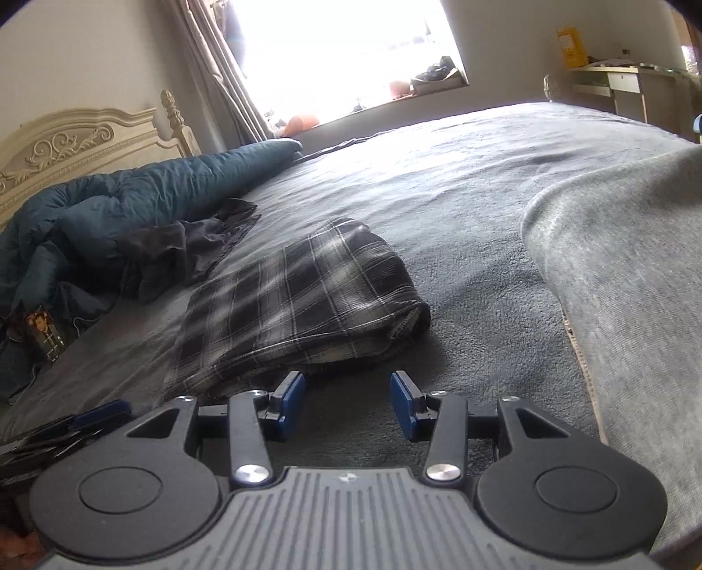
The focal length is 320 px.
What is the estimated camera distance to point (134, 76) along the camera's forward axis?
126.4cm

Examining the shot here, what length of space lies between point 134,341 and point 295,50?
2.630m

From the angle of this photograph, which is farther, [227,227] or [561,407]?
[227,227]

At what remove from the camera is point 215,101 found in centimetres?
182.5

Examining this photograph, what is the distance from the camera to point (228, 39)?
5.541 feet

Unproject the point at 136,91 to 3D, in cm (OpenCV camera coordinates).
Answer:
(-122.0, -120.6, 128.8)

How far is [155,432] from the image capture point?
0.220 feet

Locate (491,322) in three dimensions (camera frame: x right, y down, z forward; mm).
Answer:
(96, 14, 206)

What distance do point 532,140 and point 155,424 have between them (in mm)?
735

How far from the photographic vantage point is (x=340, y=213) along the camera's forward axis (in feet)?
1.739

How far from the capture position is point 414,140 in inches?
34.30

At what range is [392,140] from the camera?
1.006 m

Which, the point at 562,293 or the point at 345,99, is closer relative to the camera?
the point at 562,293

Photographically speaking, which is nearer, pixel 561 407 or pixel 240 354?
pixel 561 407

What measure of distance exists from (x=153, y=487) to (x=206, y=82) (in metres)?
2.485

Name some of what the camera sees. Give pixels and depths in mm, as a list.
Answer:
- plaid garment (303, 293): 253 mm
- puffy teal quilt (131, 197): 801 mm
- grey bed cover (460, 210): 379 mm

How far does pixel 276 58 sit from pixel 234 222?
2.187m

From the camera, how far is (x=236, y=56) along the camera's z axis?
177.7 cm
